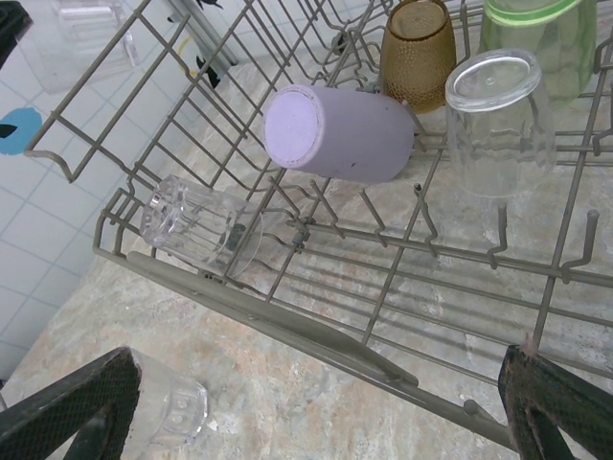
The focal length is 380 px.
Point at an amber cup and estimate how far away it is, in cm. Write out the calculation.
Pixel: (417, 43)
Edge pixels: (380, 57), (455, 57)
Size in the image = 455 - 380 = 75 px
Physical size ~ 6.4 cm
Depth = focal length * physical size / size in the image = 380 * 6.4 / 75 = 32.4 cm
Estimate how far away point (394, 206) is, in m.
0.381
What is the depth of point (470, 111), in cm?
23.7
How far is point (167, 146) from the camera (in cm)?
76.3
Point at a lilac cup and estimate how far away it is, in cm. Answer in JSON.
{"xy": [340, 133], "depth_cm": 27.3}
